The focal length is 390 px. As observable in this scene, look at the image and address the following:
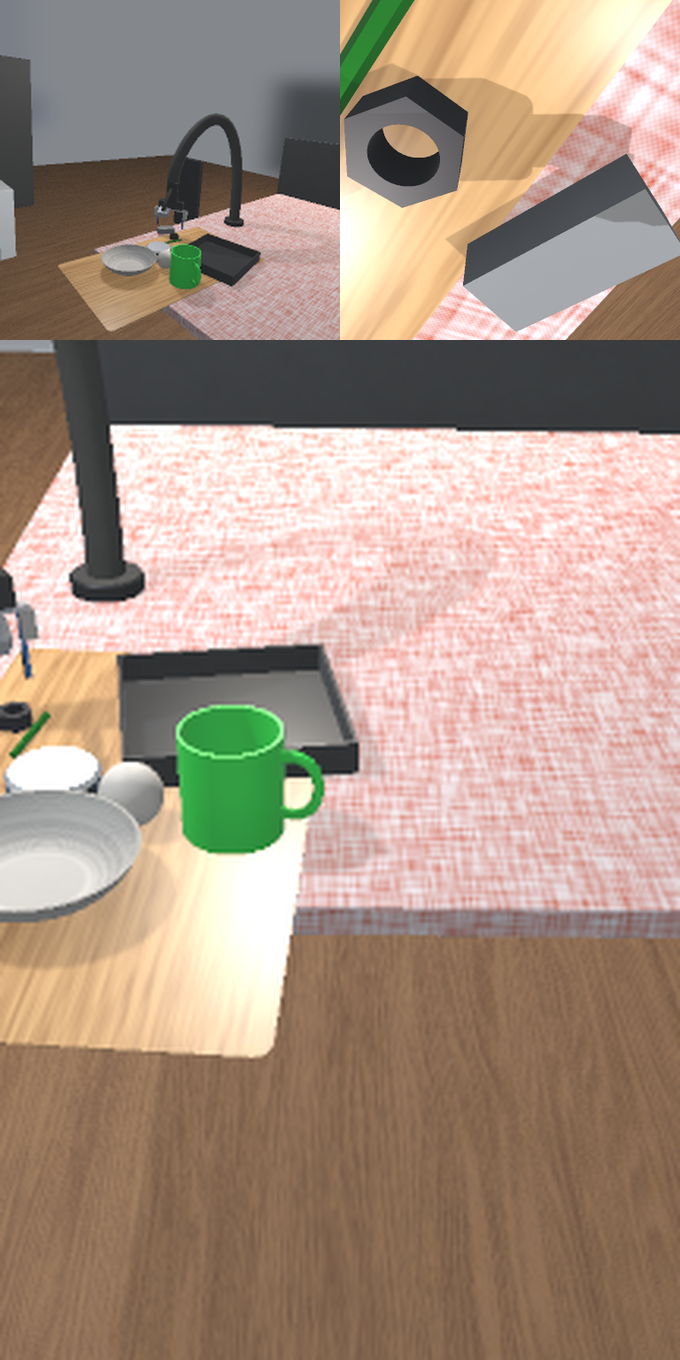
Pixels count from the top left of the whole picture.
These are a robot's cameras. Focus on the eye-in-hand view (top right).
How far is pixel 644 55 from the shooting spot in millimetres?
116

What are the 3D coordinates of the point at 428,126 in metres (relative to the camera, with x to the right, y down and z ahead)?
(-0.022, -0.012, 0.108)

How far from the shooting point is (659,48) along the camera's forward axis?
0.115m

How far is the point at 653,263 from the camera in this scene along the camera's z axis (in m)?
0.131

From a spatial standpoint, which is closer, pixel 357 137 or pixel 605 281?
pixel 357 137

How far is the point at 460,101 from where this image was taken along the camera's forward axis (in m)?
0.122

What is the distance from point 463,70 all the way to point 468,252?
0.068 metres

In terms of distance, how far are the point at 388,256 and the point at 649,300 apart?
3.634ft

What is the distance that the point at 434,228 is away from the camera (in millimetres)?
149

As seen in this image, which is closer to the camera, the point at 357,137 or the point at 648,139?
the point at 357,137

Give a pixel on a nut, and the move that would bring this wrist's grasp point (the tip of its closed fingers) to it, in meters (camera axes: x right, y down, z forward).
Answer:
[397, 166], offset (-0.035, -0.026, 0.016)

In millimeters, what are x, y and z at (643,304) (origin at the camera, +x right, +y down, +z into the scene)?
(383, 386, 1119)

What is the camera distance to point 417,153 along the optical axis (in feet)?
0.432

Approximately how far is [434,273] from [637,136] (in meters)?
0.096

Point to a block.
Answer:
(570, 247)

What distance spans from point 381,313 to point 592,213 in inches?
4.32

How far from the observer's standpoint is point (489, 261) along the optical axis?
5.36 inches

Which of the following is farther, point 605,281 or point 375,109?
point 605,281

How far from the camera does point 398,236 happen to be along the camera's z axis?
15.1cm
